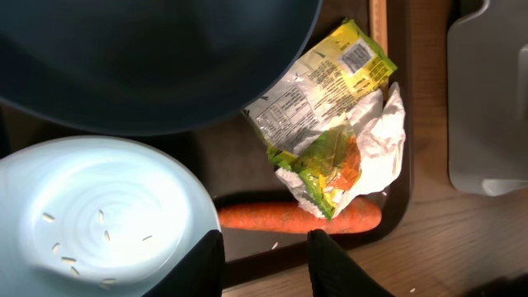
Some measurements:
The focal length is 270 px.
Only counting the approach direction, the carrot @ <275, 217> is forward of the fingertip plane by eight centimetres.
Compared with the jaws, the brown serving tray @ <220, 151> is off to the left.
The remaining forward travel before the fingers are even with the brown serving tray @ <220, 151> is ten centimetres.
